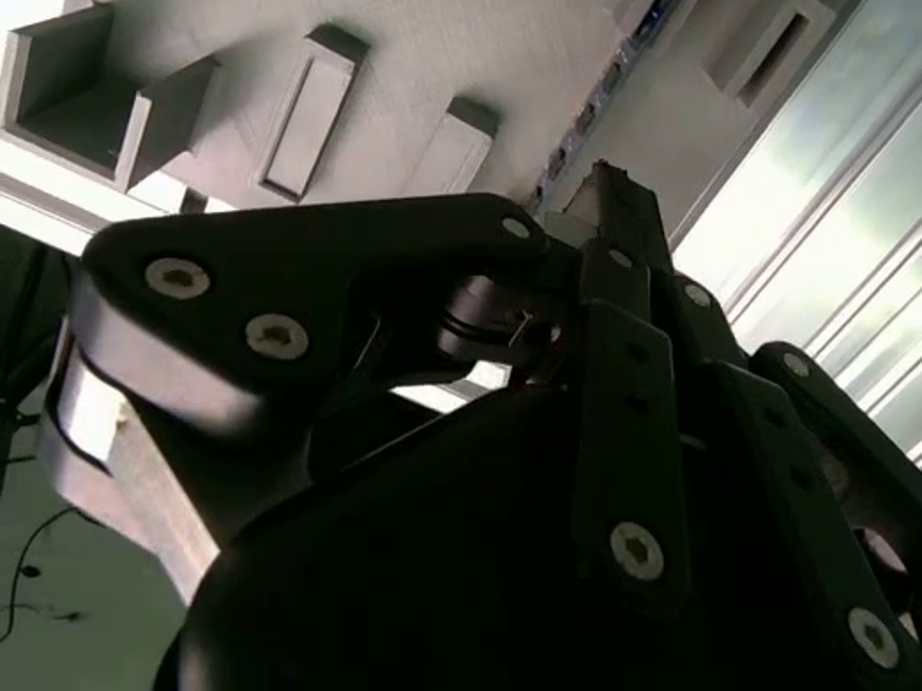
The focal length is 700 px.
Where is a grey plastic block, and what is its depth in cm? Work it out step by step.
Pixel: (324, 76)
Edges: (273, 191), (342, 32)
Size in pixels = √((342 - 273)² + (191 - 32)²) = 173 px
Physical size ≈ 5.8 cm
Distance = focal length · physical size / size in pixels = 700 · 5.8 / 173 = 23.5 cm
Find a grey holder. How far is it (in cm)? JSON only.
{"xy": [80, 115], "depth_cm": 21.2}
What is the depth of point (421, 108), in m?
0.230
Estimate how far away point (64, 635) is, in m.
1.591
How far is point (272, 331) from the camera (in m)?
0.076
